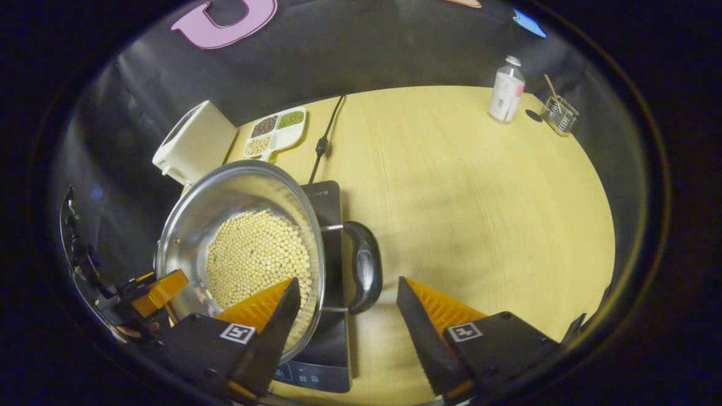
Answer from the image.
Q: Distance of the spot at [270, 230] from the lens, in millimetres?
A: 241 mm
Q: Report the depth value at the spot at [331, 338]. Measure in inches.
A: 7.1 in
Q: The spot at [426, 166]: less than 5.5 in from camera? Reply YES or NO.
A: NO
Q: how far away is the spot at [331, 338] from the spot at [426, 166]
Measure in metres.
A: 0.326 m
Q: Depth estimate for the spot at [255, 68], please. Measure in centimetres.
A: 31.6 cm
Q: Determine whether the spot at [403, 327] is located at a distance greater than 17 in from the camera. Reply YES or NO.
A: NO
